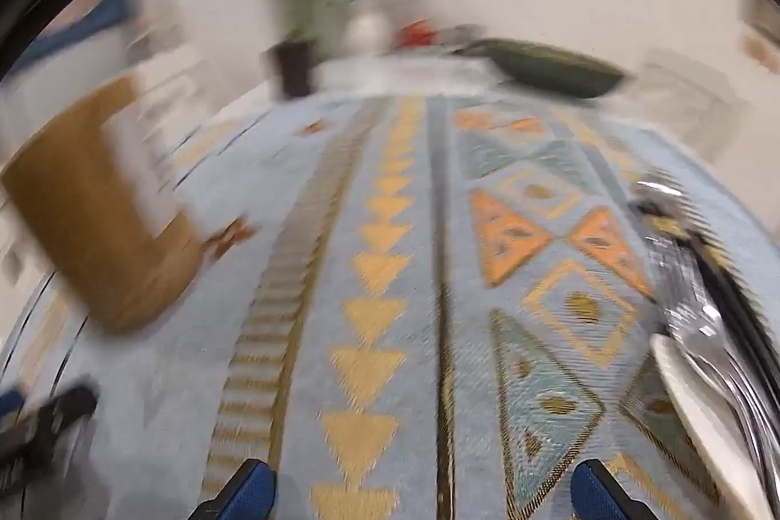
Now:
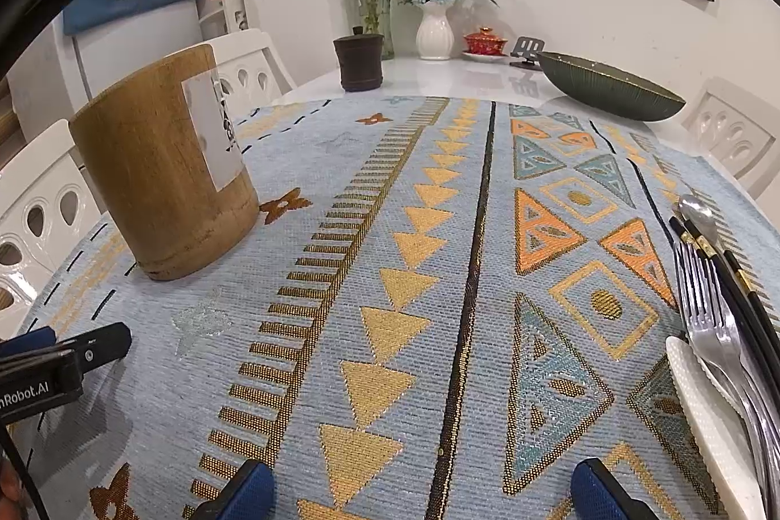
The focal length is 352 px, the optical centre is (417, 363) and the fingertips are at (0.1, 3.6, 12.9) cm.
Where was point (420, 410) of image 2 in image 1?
[411, 456]
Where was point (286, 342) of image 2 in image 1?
[257, 398]
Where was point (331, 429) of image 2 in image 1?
[322, 492]
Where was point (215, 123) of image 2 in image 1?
[143, 163]
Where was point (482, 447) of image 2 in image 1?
[482, 485]
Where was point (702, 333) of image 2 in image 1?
[683, 324]
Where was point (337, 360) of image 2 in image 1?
[314, 413]
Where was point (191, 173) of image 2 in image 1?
[126, 220]
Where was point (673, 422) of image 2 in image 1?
[667, 423]
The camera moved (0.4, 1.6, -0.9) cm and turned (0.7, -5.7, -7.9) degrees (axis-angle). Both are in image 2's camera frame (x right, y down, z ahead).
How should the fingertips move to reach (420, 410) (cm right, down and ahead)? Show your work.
In image 1: (411, 456)
Lens distortion: small
Corrected for the turn = (411, 456) rotated by (-0.7, 5.7, 7.9) degrees = (433, 461)
Parallax in y = 461 - 410 = 51 px
Pixels from centre = 461 - 363 = 98 px
Depth = (focal length * move down - pixels from centre * move ahead) / parallax = (352 * 1.6 - 98 * (-0.9)) / 51 = (563.2 - (-88.2)) / 51 = 651.4 / 51 = 12.8 cm
Right of the camera = (x - centre x) * depth / focal length = (420 - 417) * 12.8 / 352 = 0.1 cm
Down from the camera = (y - centre y) * depth / focal length = (410 - 363) * 12.8 / 352 = 1.7 cm
Offset = (right, down, depth) - fingertips = (0.1, 1.7, 12.8) - (0.1, 3.6, 12.9) = (0.0, -1.9, -0.1) cm
If I closed now, would that point be between the fingertips? no
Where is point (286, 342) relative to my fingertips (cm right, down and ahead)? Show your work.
In image 1: (257, 398)
Lens distortion: small
Corrected for the turn = (257, 398) rotated by (-0.7, 5.7, 7.9) degrees = (294, 382)
Parallax in y = 382 - 342 = 40 px
Pixels from centre = 382 - 363 = 19 px
Depth = (focal length * move down - pixels from centre * move ahead) / parallax = (352 * 1.6 - 19 * (-0.9)) / 40 = (563.2 - (-17.1)) / 40 = 580.3 / 40 = 14.5 cm
Right of the camera: about -5.7 cm
Down from the camera: about -0.9 cm
Offset = (right, down, depth) - fingertips = (-5.7, -0.9, 14.5) - (0.1, 3.6, 12.9) = (-5.8, -4.5, 1.6) cm
If I closed now, would that point be between the fingertips? no
